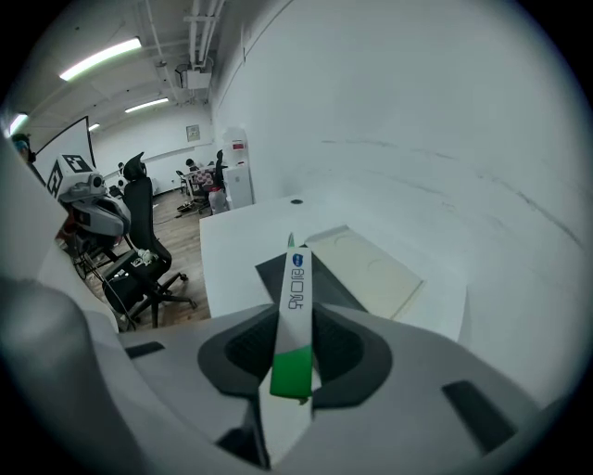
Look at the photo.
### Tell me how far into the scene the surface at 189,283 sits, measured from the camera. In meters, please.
1.133 meters, roughly.

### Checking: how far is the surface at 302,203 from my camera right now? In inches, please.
I'd say 28.0 inches.

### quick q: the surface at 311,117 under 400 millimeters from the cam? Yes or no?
No.

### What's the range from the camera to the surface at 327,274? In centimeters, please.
27.3 centimeters or so.

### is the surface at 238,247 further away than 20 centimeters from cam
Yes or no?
Yes.

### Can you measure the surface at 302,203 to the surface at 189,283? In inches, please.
Looks like 51.9 inches.

